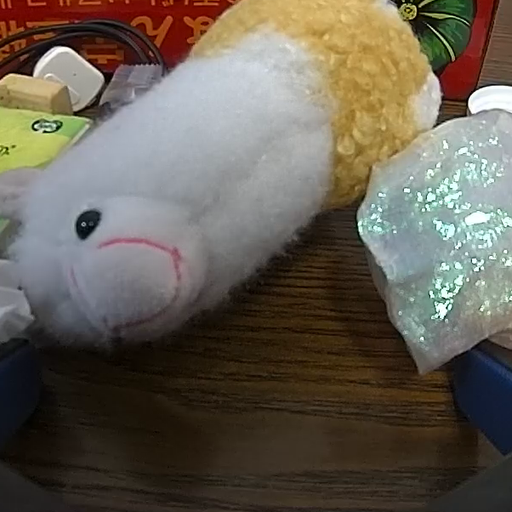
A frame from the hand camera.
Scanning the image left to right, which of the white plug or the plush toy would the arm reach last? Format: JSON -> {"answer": "the plush toy"}
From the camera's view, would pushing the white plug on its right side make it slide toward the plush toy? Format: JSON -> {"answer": "no"}
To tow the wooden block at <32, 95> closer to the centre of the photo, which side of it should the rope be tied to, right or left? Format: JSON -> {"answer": "right"}
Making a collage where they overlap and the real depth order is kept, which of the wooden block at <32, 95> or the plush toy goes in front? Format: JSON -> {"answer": "the plush toy"}
